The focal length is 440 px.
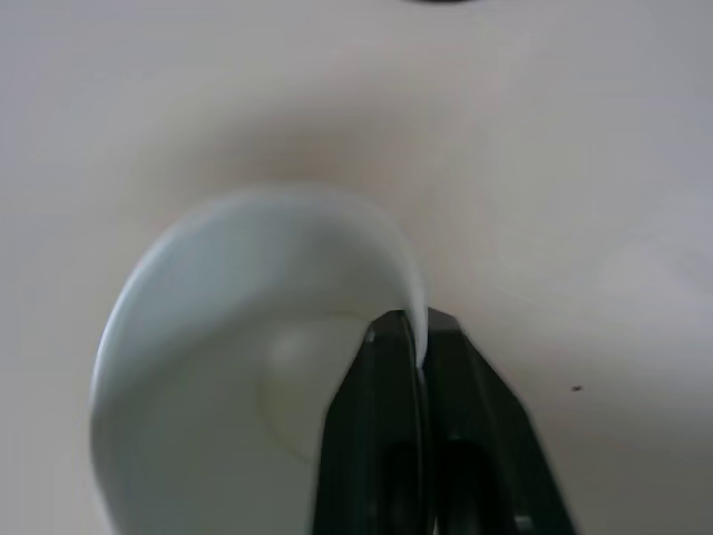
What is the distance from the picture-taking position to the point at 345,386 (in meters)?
0.068

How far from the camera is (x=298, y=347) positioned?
13.0 cm

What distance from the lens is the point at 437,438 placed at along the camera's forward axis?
6.3 cm

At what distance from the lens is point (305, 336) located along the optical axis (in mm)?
129

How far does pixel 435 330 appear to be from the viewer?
0.076 metres

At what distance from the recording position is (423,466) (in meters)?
0.064

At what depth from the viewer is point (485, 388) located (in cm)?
6.6
